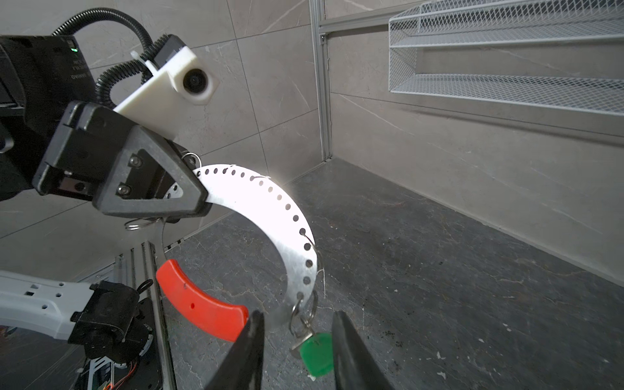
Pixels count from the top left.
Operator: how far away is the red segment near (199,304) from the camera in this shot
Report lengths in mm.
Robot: 133
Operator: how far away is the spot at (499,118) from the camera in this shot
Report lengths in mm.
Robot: 456
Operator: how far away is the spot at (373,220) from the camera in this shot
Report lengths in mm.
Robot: 598
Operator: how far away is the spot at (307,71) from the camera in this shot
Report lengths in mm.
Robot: 782
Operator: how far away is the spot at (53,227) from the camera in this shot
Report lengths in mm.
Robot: 546
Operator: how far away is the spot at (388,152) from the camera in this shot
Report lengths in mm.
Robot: 715
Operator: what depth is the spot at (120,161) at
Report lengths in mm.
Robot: 165
